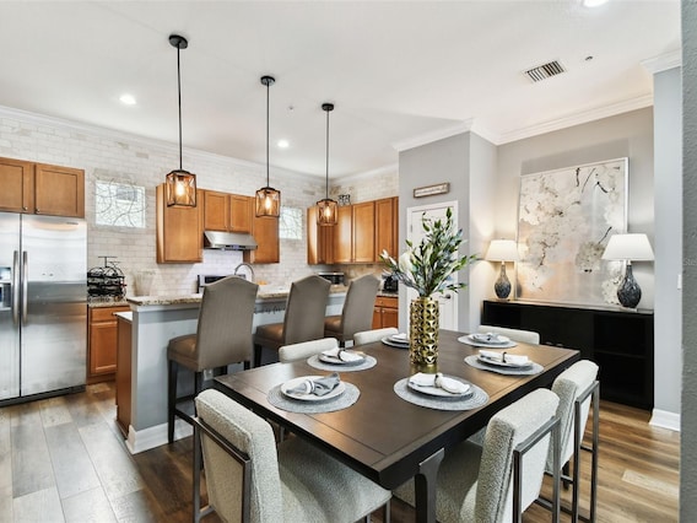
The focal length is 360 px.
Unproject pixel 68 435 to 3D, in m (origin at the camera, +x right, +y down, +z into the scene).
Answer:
(-2.09, 1.29, 2.61)

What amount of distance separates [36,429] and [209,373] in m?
1.37

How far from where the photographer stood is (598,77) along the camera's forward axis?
3240 millimetres

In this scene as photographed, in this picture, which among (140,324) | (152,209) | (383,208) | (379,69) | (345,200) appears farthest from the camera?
(345,200)

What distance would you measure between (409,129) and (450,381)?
357cm

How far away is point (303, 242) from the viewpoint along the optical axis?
6460 mm

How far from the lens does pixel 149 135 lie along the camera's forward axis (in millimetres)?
4431

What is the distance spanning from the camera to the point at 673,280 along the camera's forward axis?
9.68 ft

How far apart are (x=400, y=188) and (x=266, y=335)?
285cm

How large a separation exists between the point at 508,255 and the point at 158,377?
3.69 m

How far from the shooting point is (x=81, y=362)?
3.55 metres

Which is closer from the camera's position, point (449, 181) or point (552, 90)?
point (552, 90)

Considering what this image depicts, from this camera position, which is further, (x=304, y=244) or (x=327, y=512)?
(x=304, y=244)

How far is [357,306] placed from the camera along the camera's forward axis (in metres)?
3.16

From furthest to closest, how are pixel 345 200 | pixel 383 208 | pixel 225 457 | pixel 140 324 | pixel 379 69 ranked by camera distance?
pixel 345 200, pixel 383 208, pixel 379 69, pixel 140 324, pixel 225 457

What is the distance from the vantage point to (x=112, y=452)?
7.87 ft

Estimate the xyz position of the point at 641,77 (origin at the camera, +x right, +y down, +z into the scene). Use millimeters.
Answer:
(2539, -1595, 3260)

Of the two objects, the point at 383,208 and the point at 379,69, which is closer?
the point at 379,69

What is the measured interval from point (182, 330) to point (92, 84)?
2401 mm

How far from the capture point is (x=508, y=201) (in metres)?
4.55

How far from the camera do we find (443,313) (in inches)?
175

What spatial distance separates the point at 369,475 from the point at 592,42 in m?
3.29

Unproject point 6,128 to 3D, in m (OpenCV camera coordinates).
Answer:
(-3.60, -1.40, 3.67)
